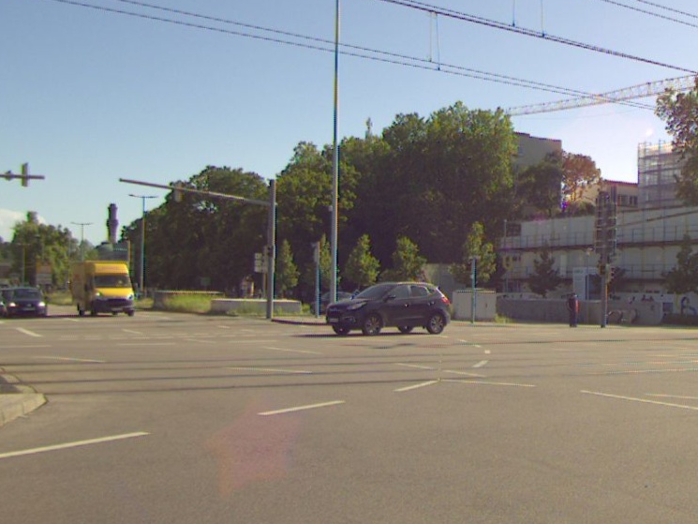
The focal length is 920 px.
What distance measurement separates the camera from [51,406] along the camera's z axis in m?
9.59

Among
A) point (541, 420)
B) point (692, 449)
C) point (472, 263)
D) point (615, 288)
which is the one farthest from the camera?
point (615, 288)

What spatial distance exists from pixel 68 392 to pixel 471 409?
4.49 meters

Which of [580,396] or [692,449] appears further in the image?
[580,396]

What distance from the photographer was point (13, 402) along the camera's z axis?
9.29 m

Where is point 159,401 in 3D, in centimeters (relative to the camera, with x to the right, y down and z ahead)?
(-193, 140, 993)

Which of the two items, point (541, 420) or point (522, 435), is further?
point (541, 420)

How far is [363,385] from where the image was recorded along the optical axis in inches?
459

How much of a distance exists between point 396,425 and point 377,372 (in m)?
5.02

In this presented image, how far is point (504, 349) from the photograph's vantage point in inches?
741

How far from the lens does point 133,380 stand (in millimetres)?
11993

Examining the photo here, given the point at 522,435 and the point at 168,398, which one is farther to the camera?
the point at 168,398

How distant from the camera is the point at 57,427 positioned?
26.8ft

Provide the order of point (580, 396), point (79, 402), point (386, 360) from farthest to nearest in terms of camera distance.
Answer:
1. point (386, 360)
2. point (580, 396)
3. point (79, 402)

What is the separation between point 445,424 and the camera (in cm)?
860

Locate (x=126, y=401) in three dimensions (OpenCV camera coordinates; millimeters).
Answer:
(-2237, 1379, 9824)

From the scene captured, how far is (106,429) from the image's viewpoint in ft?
26.4

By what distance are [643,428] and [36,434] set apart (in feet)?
17.4

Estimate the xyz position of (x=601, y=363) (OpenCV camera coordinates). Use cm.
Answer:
(436, 168, 1545)

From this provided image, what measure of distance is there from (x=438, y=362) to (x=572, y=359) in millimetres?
2657

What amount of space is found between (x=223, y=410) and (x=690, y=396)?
5565mm

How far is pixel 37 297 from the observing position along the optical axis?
47.0 metres

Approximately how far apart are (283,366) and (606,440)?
287 inches
